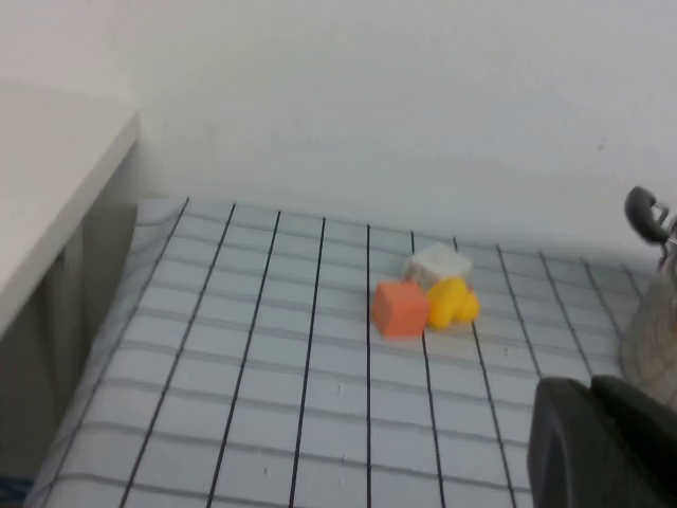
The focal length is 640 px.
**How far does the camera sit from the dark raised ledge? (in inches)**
There isn't a dark raised ledge in this view.

**Locate a pale ledge and estimate the distance from the camera (inches).**
48,191, 19.9 inches

**What's the depth to the point at 489,342? (in inches)**
The camera is 22.0 inches from the point at 489,342.

